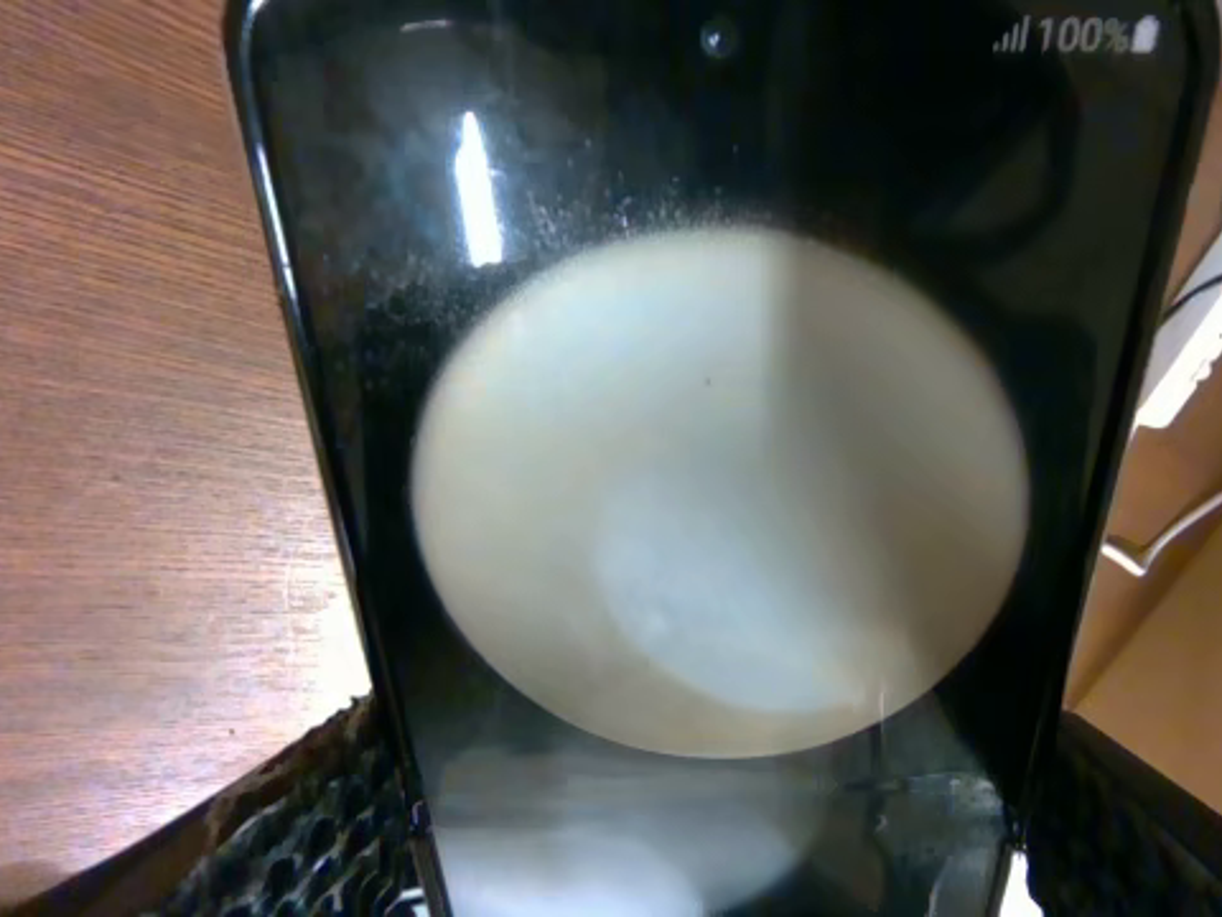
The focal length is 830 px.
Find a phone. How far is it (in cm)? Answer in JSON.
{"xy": [495, 138], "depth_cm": 6.3}
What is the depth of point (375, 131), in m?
0.06
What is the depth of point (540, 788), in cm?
9.1
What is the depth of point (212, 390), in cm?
22.6
